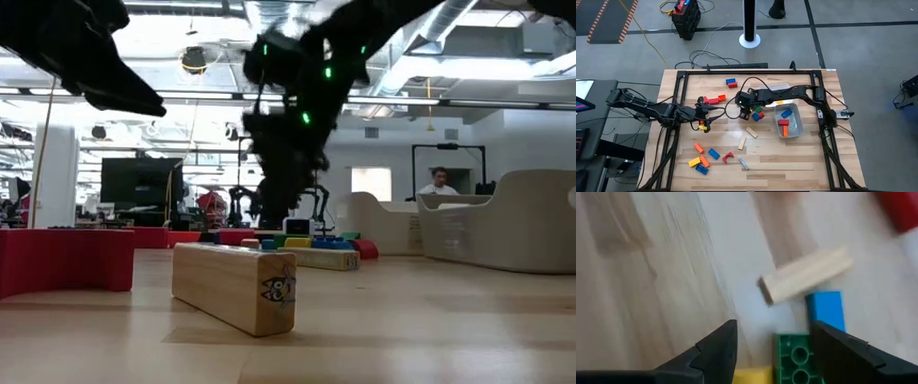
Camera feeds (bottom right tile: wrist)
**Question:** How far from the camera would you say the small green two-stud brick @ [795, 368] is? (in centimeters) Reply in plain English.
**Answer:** Relative to the camera, the small green two-stud brick @ [795, 368] sits at a depth of 13.6 centimeters.

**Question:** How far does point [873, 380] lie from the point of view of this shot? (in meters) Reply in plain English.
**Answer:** Point [873, 380] sits 0.057 meters from the camera.

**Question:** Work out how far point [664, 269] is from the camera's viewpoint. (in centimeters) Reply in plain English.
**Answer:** The camera sees point [664, 269] at a depth of 15.9 centimeters.

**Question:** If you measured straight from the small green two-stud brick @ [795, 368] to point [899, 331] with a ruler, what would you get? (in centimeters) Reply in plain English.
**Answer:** The estimated distance from point [899, 331] to the small green two-stud brick @ [795, 368] is 10.9 centimeters.

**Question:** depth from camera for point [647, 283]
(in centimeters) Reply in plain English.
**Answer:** The distance between the lens and point [647, 283] is 15.7 centimeters.

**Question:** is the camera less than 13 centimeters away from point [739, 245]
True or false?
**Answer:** False

